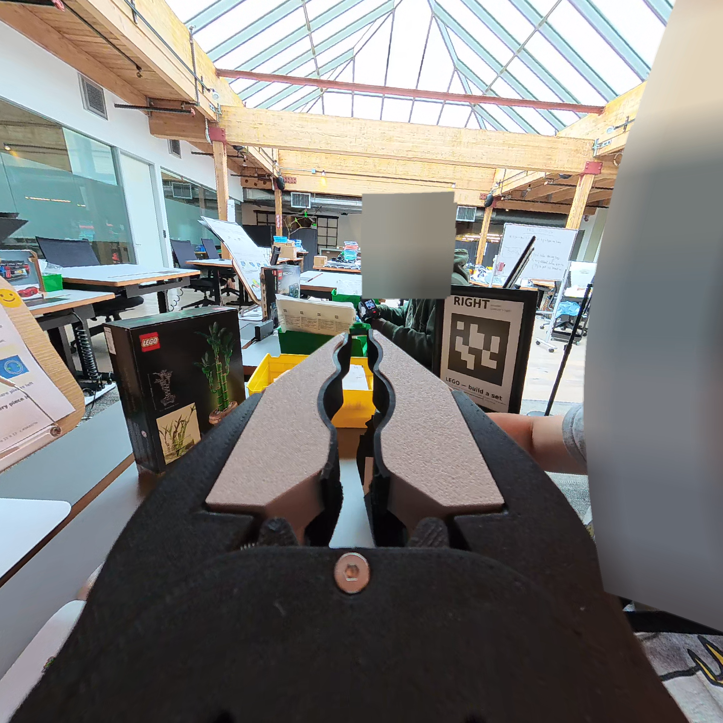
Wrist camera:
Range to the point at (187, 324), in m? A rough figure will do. 0.5
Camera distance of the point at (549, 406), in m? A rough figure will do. 2.1
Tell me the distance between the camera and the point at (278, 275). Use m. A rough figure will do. 1.3
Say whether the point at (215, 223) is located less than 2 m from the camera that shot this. yes
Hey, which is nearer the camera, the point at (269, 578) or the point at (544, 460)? point at (269, 578)
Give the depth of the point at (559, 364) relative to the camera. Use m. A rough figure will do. 3.5
